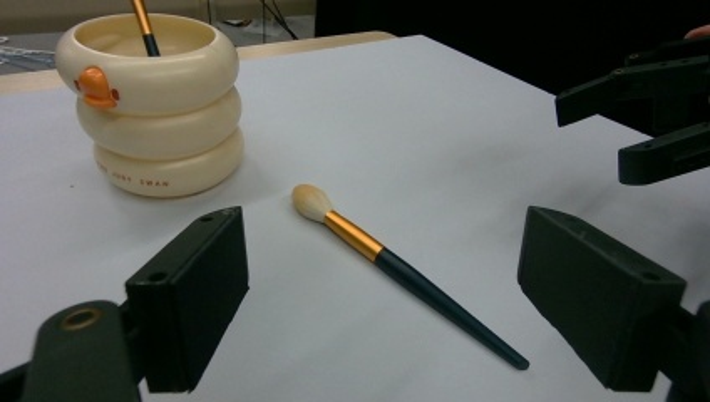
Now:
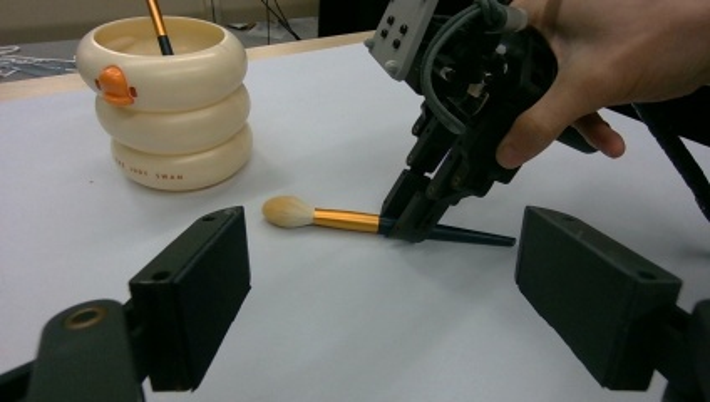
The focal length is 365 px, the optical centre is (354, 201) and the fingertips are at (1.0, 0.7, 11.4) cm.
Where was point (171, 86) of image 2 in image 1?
[157, 88]
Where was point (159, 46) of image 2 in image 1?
[145, 46]
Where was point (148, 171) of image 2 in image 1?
[131, 177]
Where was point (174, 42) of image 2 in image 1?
[161, 42]
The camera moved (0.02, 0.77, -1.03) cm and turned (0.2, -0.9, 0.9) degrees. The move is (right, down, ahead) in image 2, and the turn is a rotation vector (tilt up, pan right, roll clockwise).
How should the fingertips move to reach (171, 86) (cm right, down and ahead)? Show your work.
In image 1: (157, 88)
Lens distortion: small
Corrected for the turn = (157, 88) rotated by (-0.2, 0.9, -0.9) degrees = (163, 93)
Shift in x = 163 - 171 = -8 px, too small to triangulate
Depth ≈ 21.4 cm
Right of the camera = (x - centre x) · depth / focal length = (171 - 354) · 21.4 / 365 = -10.7 cm
Down from the camera = (y - centre y) · depth / focal length = (86 - 201) · 21.4 / 365 = -6.7 cm
Offset = (right, down, depth) - fingertips = (-10.7, -6.7, 21.4) - (1.0, 0.7, 11.4) = (-11.7, -7.4, 10.0) cm
Between the fingers? no
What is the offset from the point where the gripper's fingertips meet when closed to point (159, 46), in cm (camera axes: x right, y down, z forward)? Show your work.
In image 1: (145, 46)
Lens distortion: small
Corrected for the turn = (145, 46) rotated by (-0.2, 0.9, -0.9) degrees = (150, 52)
Shift in x = 150 - 159 = -9 px, too small to triangulate
Depth ≈ 25.8 cm
Right of the camera ≈ -13.9 cm
Down from the camera ≈ -11.1 cm
Offset = (right, down, depth) - fingertips = (-13.9, -11.1, 25.8) - (1.0, 0.7, 11.4) = (-14.9, -11.8, 14.4) cm
Between the fingers? no
